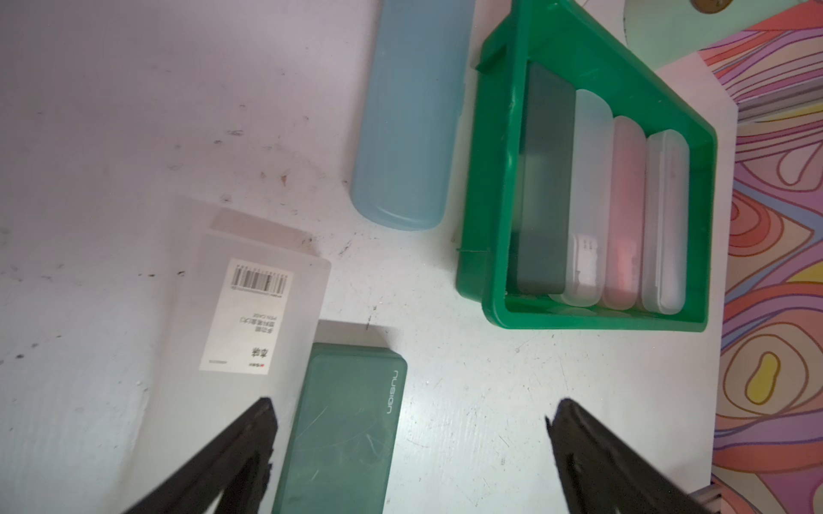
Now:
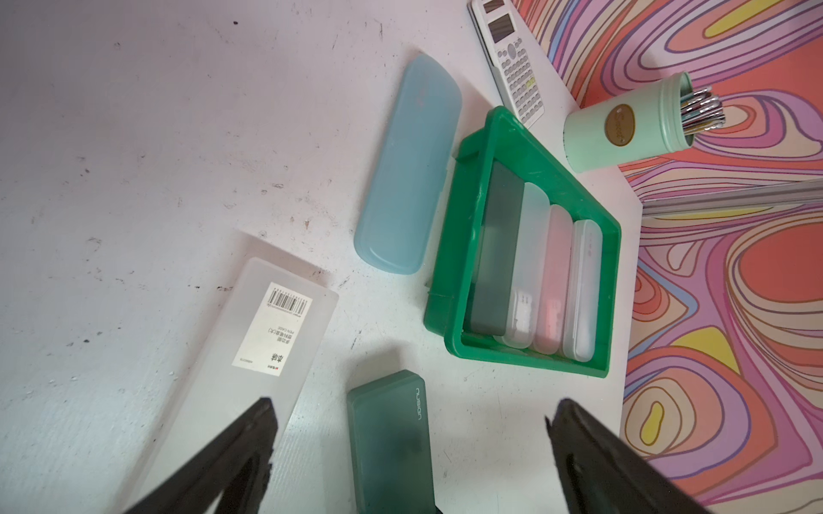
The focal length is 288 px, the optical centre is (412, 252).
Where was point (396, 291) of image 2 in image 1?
[415, 252]
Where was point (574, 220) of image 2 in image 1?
[647, 134]
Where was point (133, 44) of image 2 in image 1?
out of view
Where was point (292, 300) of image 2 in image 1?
[266, 277]
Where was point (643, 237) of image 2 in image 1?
[740, 149]
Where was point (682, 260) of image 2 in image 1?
[801, 170]
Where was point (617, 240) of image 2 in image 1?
[712, 152]
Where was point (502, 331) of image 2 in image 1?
[561, 287]
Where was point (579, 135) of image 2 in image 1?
[648, 14]
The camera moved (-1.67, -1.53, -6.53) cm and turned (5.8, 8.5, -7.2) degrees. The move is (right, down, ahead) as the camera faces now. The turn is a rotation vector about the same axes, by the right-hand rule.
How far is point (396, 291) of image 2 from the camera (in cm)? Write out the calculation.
Match in image 1: (415, 252)
Lens distortion: small
Corrected for the turn = (415, 252) rotated by (-5.8, -8.5, 7.2) degrees = (370, 279)
Parallax in x = 370 - 396 = -26 px
Pixels from centre = 370 - 412 = -42 px
Depth = (focal length * move right - pixels from centre * move ahead) / parallax = (288 * (-1.67) - (-42) * (-6.53)) / (-26) = (-480.96 - 274.26) / (-26) = -755.22 / (-26) = 29.0 cm
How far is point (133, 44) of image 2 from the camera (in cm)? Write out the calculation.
Match in image 1: out of view, so can't triangulate
Depth: about 18.0 cm
